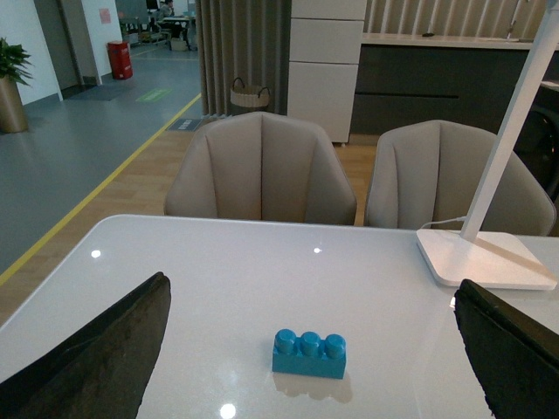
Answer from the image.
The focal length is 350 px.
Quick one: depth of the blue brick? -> It's roughly 44.6 cm from the lens.
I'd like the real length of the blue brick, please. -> My estimate is 9.2 cm.
